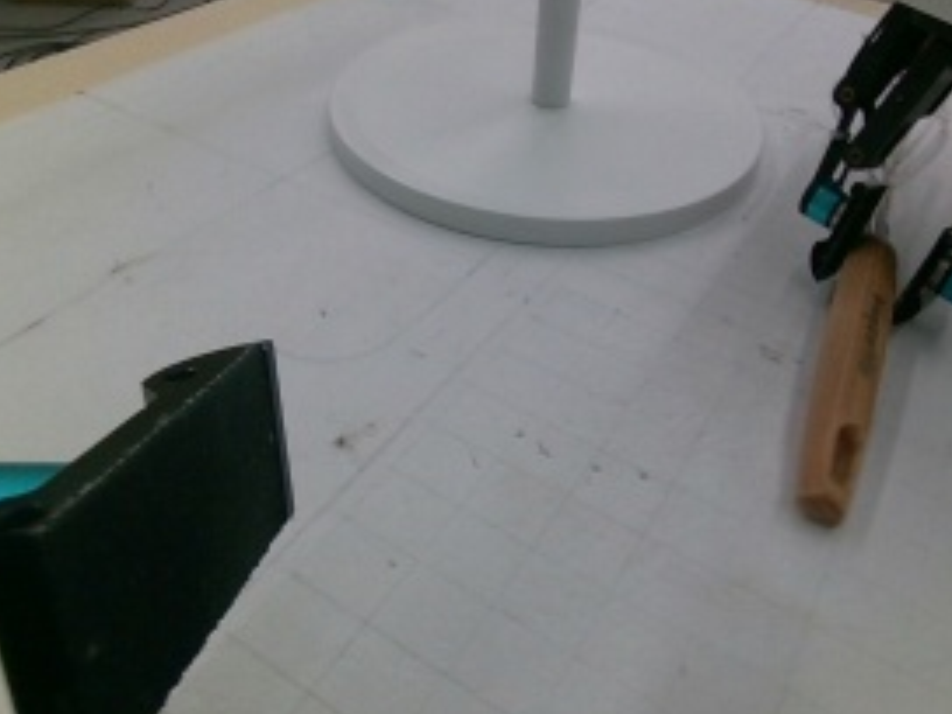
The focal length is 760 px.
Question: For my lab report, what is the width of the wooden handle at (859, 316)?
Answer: 1.9 cm

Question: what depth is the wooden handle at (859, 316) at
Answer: 25.7 cm

